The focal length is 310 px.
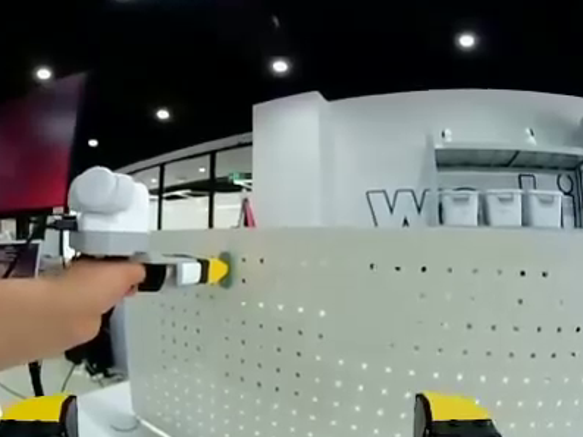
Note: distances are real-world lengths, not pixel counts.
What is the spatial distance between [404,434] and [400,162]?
2635mm

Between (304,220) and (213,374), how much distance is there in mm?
2381

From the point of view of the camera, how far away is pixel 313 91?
112.57 inches

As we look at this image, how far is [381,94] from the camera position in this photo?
2.762 metres

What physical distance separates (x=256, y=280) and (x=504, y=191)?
203.4 cm

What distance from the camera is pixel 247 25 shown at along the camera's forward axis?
2.457 m

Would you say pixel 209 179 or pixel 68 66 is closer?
pixel 68 66

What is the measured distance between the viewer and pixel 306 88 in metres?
3.105

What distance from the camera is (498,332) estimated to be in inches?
9.14

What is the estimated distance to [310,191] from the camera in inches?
107.62

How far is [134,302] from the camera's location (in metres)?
0.463

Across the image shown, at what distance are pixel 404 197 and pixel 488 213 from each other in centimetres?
87.3

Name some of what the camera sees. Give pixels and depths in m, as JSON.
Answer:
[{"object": "curved white pegboard panel", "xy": [389, 348], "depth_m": 0.279}]

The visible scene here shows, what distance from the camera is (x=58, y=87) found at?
1.814ft

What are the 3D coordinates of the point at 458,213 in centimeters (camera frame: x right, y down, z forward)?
(114.0, -6.3, 189.3)

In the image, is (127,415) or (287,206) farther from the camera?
(287,206)

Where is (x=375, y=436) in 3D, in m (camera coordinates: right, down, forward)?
(0.102, 0.232, 0.270)

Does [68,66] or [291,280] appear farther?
[68,66]
